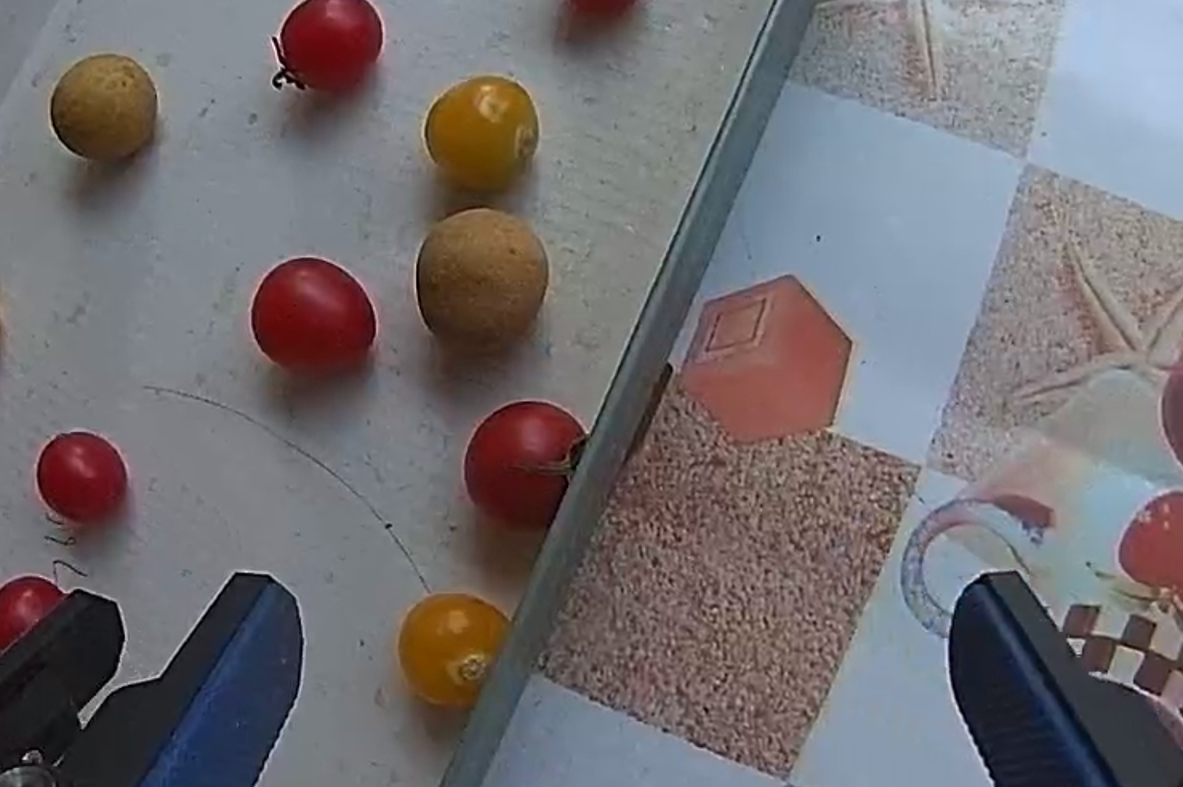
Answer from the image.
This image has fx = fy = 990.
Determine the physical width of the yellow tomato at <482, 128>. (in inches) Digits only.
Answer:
1
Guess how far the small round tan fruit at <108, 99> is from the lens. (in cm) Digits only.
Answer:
20
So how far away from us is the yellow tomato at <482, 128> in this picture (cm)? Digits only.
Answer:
18
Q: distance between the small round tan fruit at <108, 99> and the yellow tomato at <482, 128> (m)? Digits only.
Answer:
0.09
